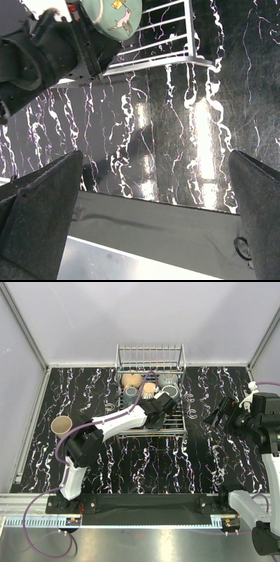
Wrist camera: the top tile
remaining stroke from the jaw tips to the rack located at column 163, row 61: 19.3 cm
